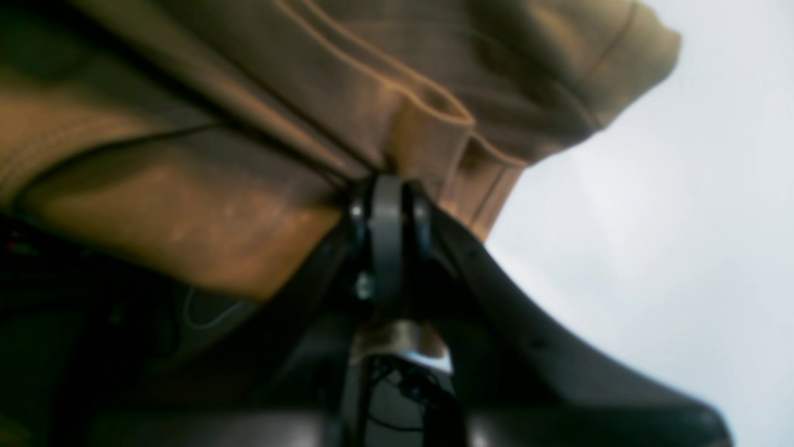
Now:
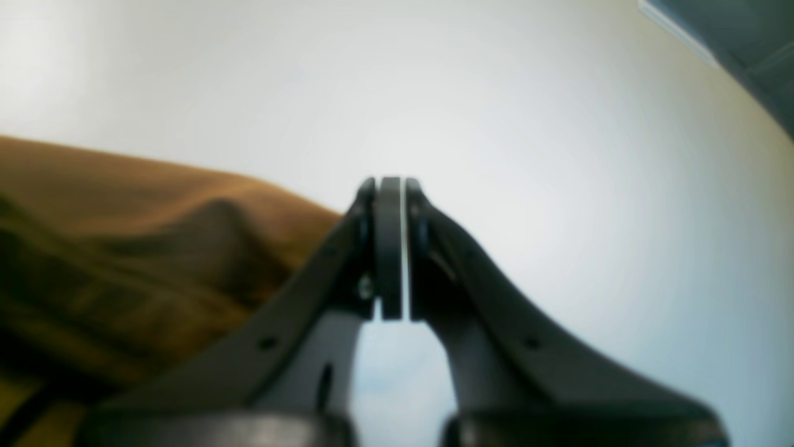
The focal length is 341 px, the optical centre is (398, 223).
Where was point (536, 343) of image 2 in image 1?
on the gripper
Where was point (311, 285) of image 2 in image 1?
on the gripper
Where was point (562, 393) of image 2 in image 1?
on the gripper
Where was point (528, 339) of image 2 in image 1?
on the gripper
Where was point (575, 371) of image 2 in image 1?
on the gripper
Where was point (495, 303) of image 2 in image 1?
on the gripper
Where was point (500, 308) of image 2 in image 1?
on the gripper
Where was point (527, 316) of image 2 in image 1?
on the gripper
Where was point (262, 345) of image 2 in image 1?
on the gripper
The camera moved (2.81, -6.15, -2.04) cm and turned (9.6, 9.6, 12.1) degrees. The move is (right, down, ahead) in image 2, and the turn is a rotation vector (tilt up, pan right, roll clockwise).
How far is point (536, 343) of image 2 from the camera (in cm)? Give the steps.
Match in image 1: it moves with the camera, so can't triangulate
Depth by eye ≈ 5.6 cm
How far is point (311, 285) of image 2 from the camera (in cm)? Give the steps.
Match in image 1: it moves with the camera, so can't triangulate
Depth by eye ≈ 7.2 cm
